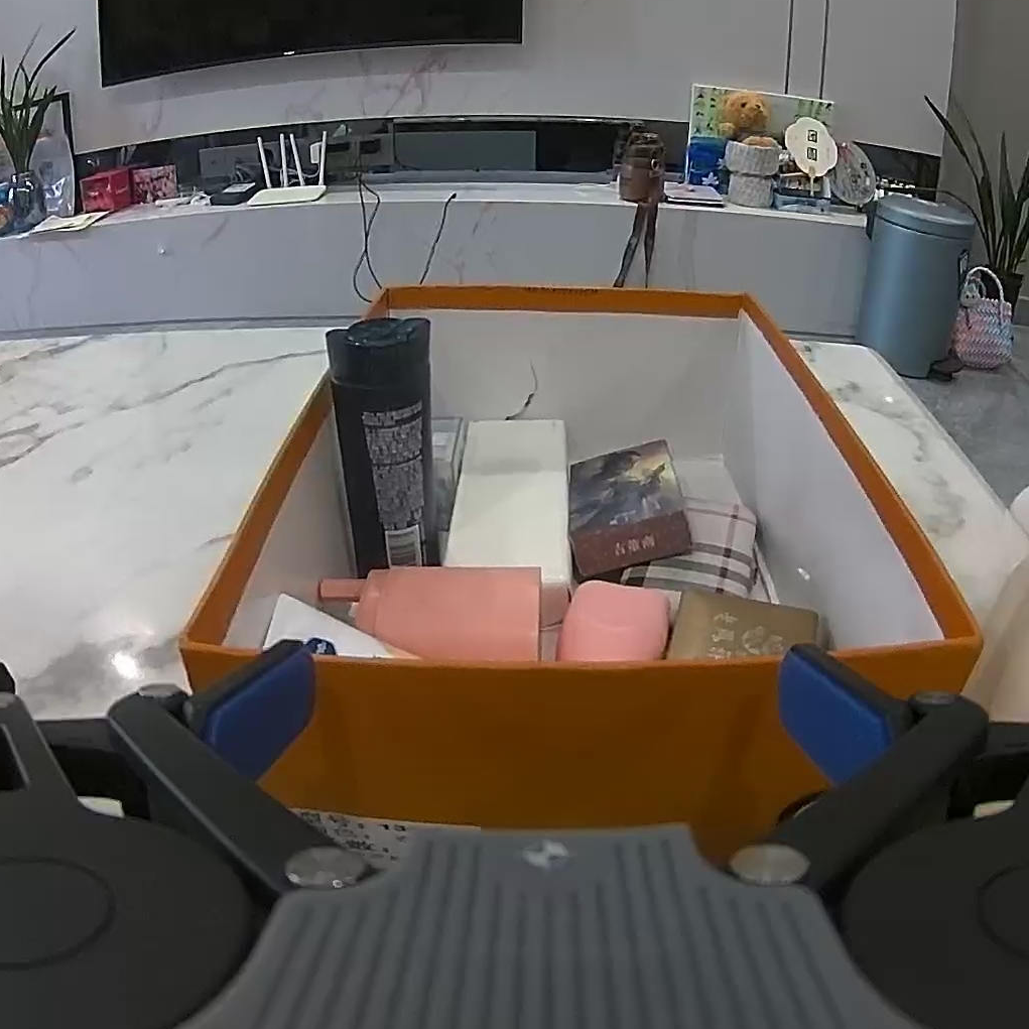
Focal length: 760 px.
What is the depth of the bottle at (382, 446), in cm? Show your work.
Real size ~ 4.2 cm
Edges: (339, 448), (431, 445)
Apparent size = sqrt((431 - 339)**2 + (448 - 445)**2) = 92 px
Depth = focal length * real size / apparent size = 760 * 4.2 / 92 = 34.7 cm
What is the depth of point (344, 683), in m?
0.185
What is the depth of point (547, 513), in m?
0.382
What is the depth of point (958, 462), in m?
0.504
